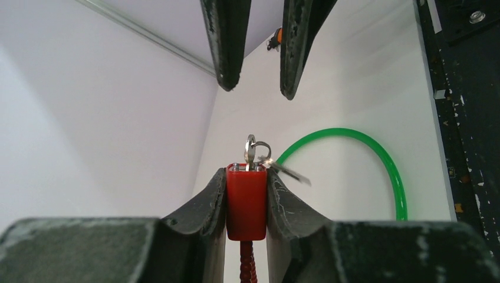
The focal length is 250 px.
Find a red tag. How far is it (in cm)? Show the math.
Location: (247, 182)
Edge pixels: (246, 171), (246, 240)
Size in the image = 240 - 171 = 69 px
Real size ≈ 3.0 cm
Depth = focal length * real size / size in the image = 250 * 3.0 / 69 = 10.9 cm
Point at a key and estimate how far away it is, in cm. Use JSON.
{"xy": [301, 178], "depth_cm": 45.0}
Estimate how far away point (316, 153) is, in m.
0.444
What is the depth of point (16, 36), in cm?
66.0
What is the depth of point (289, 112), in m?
0.557
